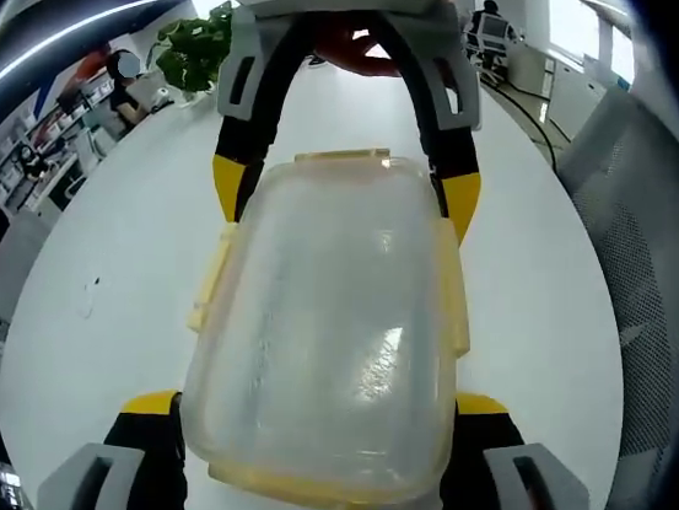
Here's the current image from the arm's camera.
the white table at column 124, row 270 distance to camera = 24 centimeters
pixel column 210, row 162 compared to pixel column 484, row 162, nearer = Pixel column 484, row 162
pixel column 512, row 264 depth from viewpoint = 17 centimeters
